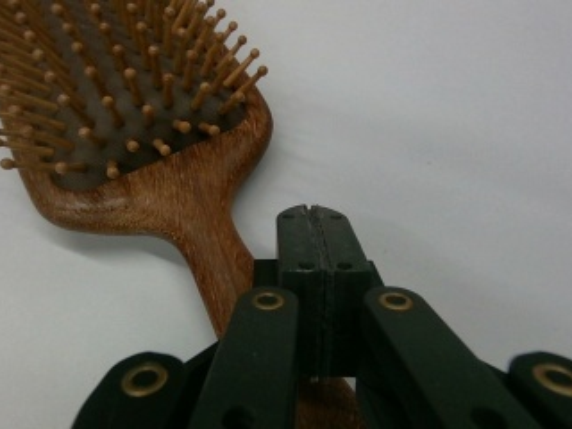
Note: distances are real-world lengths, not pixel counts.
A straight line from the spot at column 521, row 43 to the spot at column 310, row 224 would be 15.7 centimeters long.
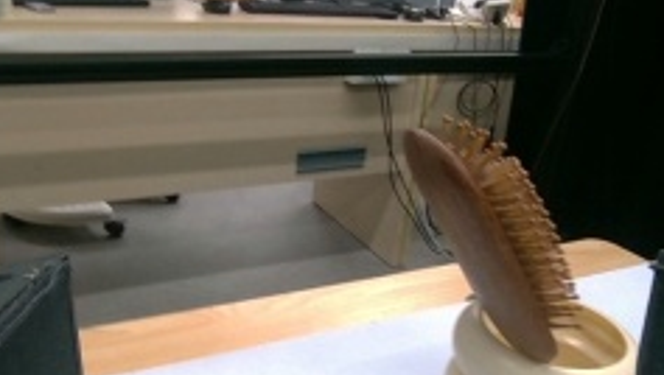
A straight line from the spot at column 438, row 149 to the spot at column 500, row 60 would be 120.9 centimeters long.
